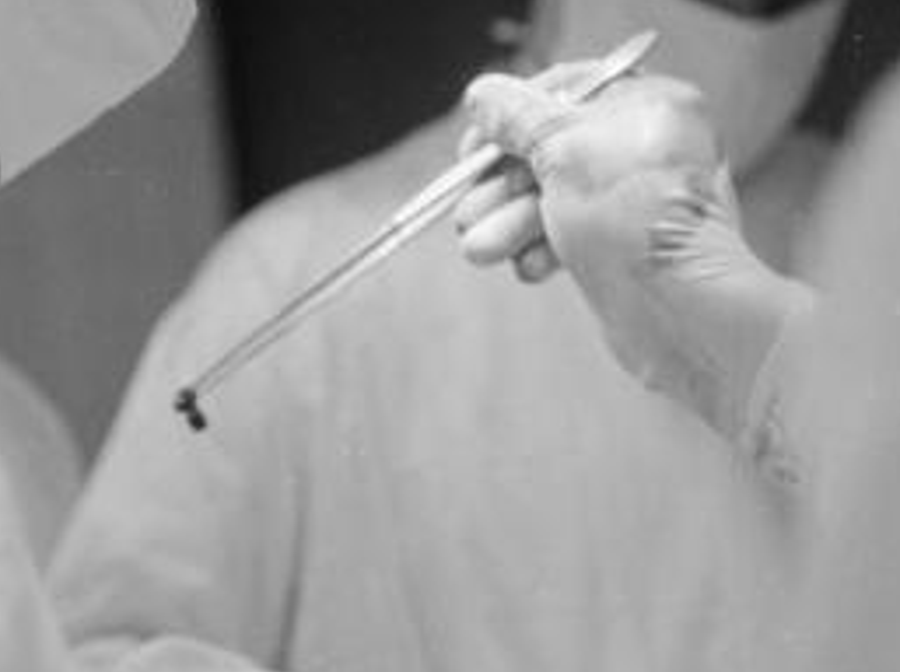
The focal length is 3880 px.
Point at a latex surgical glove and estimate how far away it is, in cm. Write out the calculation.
Position in the image: (639, 236)
Edges: (499, 75), (775, 449)
Size in pixels = √((775 − 499)² + (449 − 75)²) = 465 px
Real size ≈ 18.6 cm
Depth = focal length × real size ÷ size in pixels = 3880 × 18.6 ÷ 465 = 155.2 cm
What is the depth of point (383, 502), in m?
1.590
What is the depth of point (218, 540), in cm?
158.5
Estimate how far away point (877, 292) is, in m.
1.246
